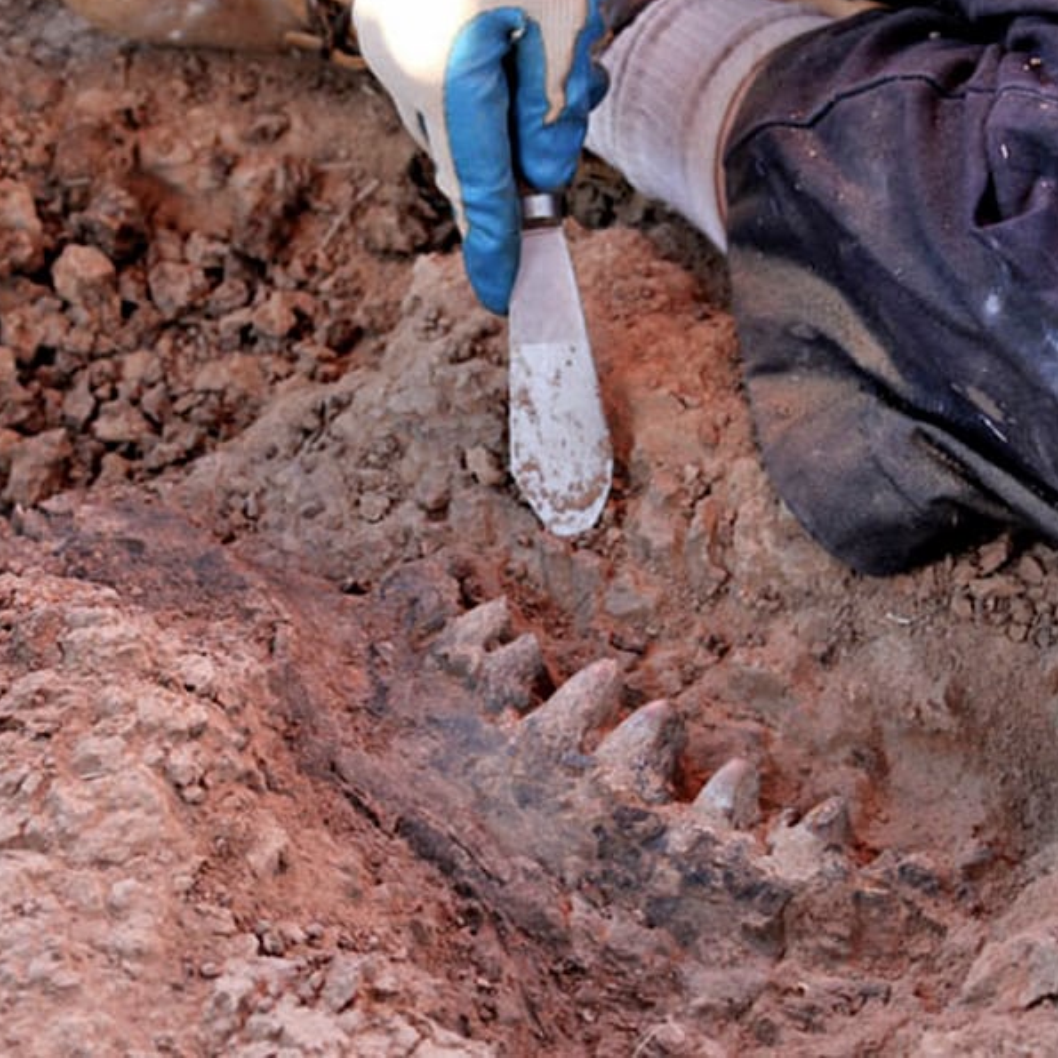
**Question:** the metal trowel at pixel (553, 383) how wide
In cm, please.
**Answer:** 3.1 cm.

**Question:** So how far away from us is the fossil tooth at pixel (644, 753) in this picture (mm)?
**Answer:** 768 mm.

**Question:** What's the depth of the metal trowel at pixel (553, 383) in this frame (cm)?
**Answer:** 85.0 cm.

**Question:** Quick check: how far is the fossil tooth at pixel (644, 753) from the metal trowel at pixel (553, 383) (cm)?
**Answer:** 14.5 cm.

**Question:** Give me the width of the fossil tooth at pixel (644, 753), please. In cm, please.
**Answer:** 2.3 cm.

